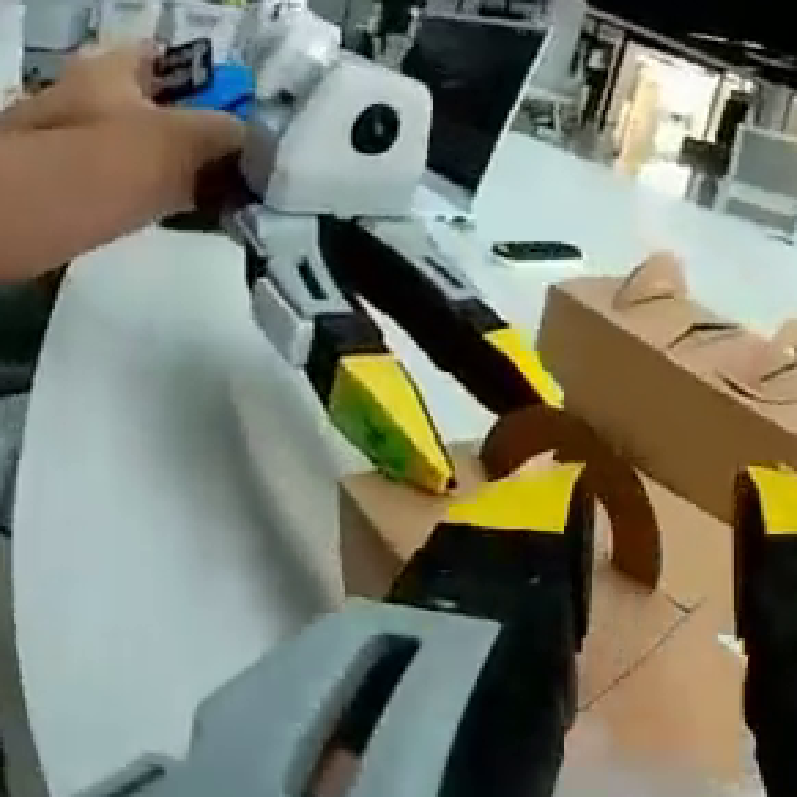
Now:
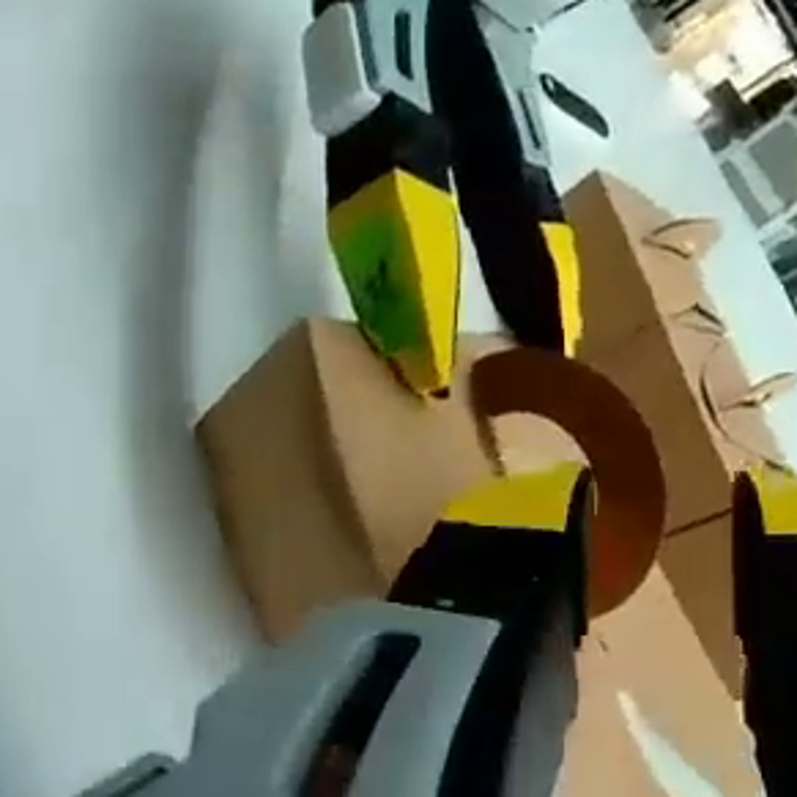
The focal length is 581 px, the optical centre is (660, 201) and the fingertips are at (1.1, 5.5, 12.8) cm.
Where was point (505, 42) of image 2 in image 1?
[396, 232]
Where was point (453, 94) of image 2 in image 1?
[368, 287]
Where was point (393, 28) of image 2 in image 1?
[298, 274]
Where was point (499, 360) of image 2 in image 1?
[488, 441]
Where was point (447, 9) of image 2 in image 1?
[337, 236]
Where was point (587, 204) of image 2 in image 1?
[556, 309]
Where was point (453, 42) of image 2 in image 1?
[352, 255]
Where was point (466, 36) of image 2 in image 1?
[363, 245]
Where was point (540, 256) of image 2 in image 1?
[502, 363]
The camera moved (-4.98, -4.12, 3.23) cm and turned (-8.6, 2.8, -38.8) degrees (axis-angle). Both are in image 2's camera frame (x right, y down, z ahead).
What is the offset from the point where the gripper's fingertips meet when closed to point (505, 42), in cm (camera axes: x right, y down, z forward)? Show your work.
Same point in image 1: (396, 232)
Lens distortion: too large to triangulate
Estimated depth ≈ 20.0 cm
Right of the camera ≈ -5.6 cm
Down from the camera ≈ -5.8 cm
From the fingertips = (right, down, depth) - fingertips = (-5.6, -5.8, 20.0) - (1.1, 5.5, 12.8) = (-6.7, -11.3, 7.2) cm
Between the fingers? no
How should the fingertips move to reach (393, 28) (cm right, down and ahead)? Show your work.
Same point in image 1: (298, 274)
Lens distortion: too large to triangulate
Estimated depth ≈ 13.9 cm
Right of the camera ≈ -7.2 cm
Down from the camera ≈ -4.6 cm
From the fingertips = (right, down, depth) - fingertips = (-7.2, -4.6, 13.9) - (1.1, 5.5, 12.8) = (-8.3, -10.1, 1.1) cm
Between the fingers? no
